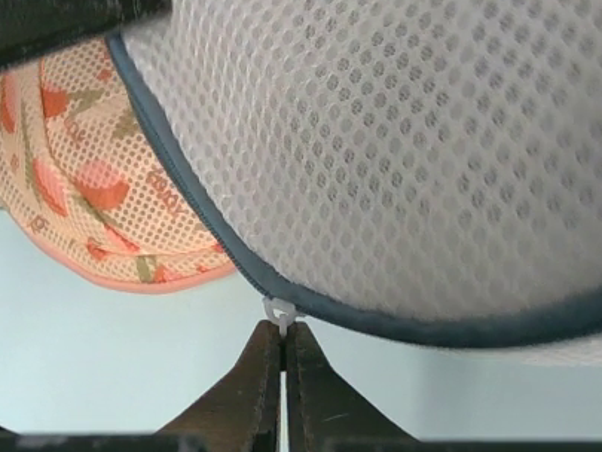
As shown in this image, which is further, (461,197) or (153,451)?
(461,197)

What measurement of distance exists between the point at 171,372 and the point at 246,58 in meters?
0.198

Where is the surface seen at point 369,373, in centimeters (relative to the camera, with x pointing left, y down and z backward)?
(-2.9, 6.3, -24.6)

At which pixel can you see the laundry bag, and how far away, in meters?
(477, 103), 0.103 meters

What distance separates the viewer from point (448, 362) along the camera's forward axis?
23.1 centimetres

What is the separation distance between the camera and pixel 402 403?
0.238 meters

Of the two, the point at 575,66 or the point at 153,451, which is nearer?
the point at 153,451

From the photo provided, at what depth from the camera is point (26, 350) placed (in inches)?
13.30

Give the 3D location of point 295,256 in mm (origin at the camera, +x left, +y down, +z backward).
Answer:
(1, 7, -126)

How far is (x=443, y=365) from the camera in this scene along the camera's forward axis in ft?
0.761

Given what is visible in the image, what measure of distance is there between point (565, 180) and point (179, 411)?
0.789 ft

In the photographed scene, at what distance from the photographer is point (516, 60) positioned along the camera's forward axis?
0.100 meters

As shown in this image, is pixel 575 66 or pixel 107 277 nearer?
pixel 575 66

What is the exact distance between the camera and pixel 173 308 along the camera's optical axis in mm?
292

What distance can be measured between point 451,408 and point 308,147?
0.149 m

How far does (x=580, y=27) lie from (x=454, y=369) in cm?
16.3

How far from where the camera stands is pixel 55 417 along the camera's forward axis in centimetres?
32.4

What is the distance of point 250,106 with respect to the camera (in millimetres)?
135
